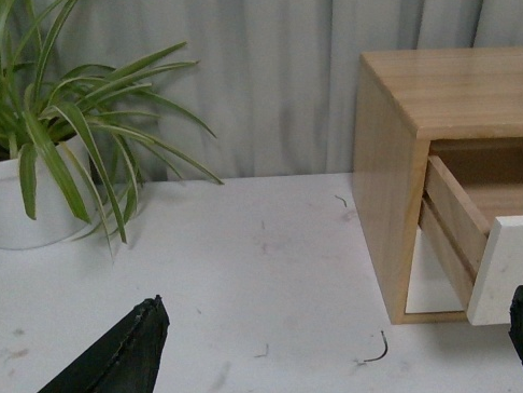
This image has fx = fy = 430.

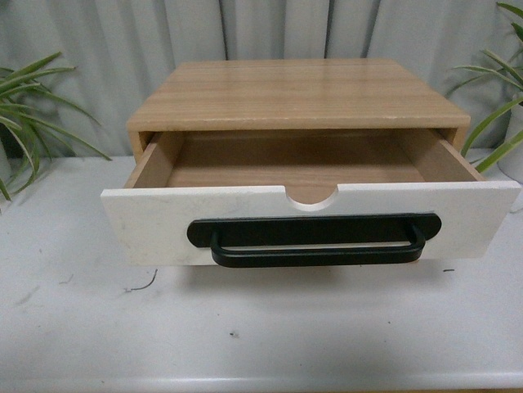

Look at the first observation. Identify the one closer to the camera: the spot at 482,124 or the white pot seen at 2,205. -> The spot at 482,124 sits closer.
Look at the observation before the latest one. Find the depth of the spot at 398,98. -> Approximately 0.368 metres.
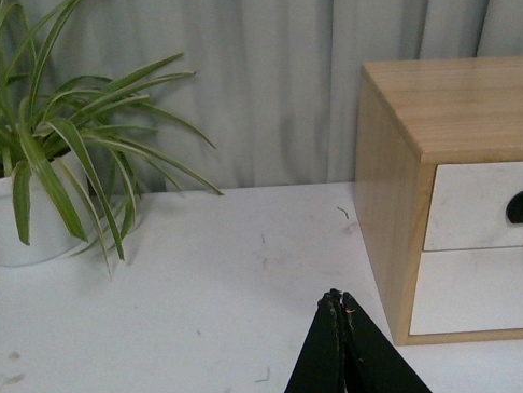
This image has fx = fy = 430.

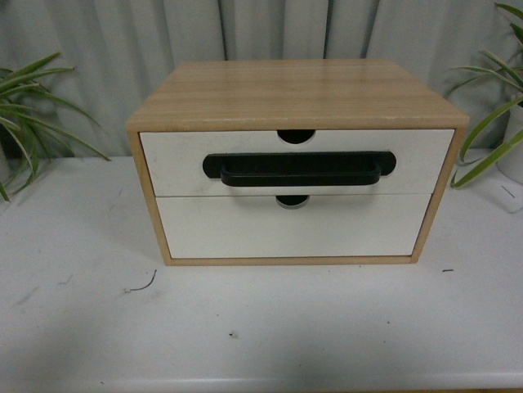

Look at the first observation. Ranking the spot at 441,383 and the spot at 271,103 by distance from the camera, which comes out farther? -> The spot at 271,103 is farther.
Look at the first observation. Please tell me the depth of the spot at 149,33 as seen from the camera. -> Roughly 0.570 metres.
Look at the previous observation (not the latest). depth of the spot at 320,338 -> Maybe 0.079 metres.
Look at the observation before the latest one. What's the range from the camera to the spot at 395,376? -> Looks like 0.069 metres.
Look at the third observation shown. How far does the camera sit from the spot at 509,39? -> Looks like 0.532 metres.
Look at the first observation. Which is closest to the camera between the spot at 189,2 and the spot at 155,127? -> I'd say the spot at 189,2.
